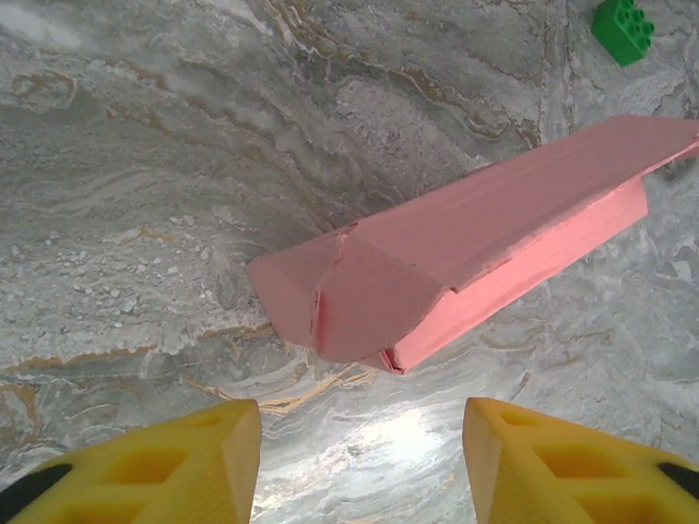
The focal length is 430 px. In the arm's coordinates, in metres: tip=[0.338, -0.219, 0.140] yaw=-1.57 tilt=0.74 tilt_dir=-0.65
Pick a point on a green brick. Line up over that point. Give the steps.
Green brick: pixel (623, 30)
Spot straight below the gripper: (236, 365)
Error right in the image: about 0.293 m
Error up in the image: about 0.249 m
Image right, in the arm's axes = (cos(yaw), sin(yaw)) = (cos(-1.57), sin(-1.57)) = (0.001, -1.000)
Image up, in the arm's axes = (-sin(yaw), cos(yaw)) = (1.000, 0.001)
Move = error right * image right + error up * image up = 0.293 * (0.001, -1.000) + 0.249 * (1.000, 0.001) = (0.249, -0.293) m
Goal = tip + move = (0.338, -0.219) + (0.249, -0.293) = (0.587, -0.512) m
Length of the move = sqrt(0.249^2 + (-0.293)^2) = 0.385 m
Lined up before the move (within 0.02 m)? 0.385 >= 0.02, so no
